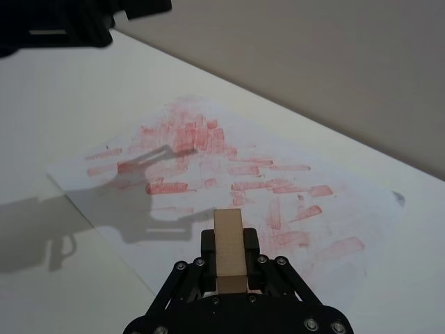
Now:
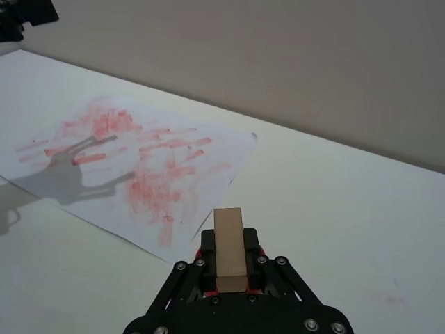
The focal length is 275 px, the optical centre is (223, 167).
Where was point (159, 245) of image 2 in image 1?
out of view
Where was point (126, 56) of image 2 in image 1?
[227, 50]
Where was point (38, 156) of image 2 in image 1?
[109, 171]
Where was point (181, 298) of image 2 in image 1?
on the gripper
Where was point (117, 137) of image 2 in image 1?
[203, 160]
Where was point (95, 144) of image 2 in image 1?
[176, 165]
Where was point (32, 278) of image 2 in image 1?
out of view
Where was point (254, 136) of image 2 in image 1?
[398, 198]
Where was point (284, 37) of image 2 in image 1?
out of view
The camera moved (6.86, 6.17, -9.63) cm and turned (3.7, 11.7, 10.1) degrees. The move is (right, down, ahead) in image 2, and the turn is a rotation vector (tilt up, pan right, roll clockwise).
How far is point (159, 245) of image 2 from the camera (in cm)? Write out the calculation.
Match in image 1: out of view, so can't triangulate
Estimated depth ≈ 26.8 cm
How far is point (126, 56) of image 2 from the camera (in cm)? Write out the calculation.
Match in image 1: (227, 50)
Lens distortion: small
With the camera's turn undone = (227, 50) rotated by (-3.7, -11.7, -10.1) degrees = (152, 74)
Disparity in x = 152 - 126 = 26 px
Pixels from centre = 152 - 223 = -71 px
Depth = (focal length * move right - pixels from centre * move ahead) / disparity = (275 * 6.86 - (-71) * (-9.63)) / 26 = (1886.5 - 683.73) / 26 = 1202.77 / 26 = 46.3 cm
